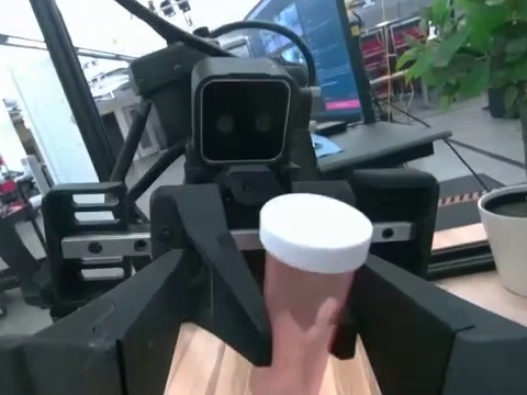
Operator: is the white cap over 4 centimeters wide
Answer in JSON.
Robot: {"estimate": false}
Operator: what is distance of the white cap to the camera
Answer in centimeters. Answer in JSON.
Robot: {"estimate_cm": 8}
